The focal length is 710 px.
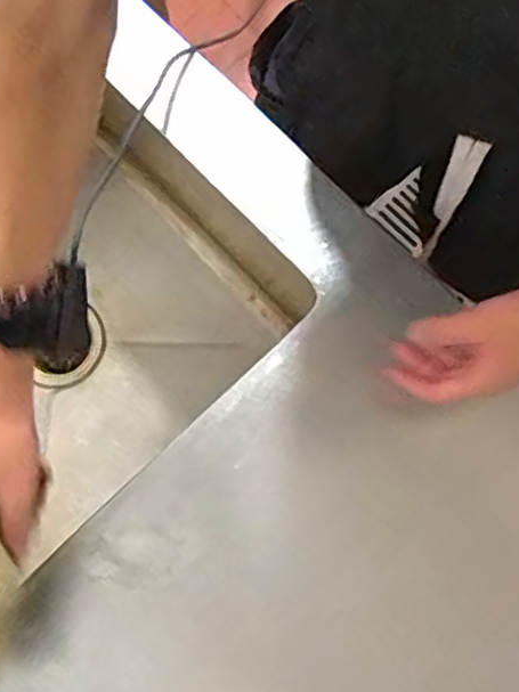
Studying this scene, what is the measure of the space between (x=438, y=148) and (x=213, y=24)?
0.360 m

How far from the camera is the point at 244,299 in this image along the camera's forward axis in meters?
0.875

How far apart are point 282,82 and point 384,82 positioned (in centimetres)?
17.1

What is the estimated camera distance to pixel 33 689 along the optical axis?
573mm

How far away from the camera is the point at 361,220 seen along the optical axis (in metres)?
0.619

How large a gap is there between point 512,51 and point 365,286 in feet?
0.718

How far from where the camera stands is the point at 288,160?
635 mm

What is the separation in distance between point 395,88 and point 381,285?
164mm

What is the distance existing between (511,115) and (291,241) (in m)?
0.207

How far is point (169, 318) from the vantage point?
0.871 meters

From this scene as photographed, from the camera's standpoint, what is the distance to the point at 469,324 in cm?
47.5

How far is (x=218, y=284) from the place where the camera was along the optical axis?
34.79 inches

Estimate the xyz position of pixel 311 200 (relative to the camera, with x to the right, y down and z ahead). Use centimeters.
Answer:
(4.7, -13.3, 62.9)

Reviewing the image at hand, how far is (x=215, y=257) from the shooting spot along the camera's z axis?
0.878 meters

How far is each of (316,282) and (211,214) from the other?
0.311 m

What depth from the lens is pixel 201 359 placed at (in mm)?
870

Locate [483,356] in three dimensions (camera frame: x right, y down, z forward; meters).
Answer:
(0.148, 0.005, 0.469)

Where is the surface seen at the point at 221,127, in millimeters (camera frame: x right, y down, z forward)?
(-34, -202, 641)
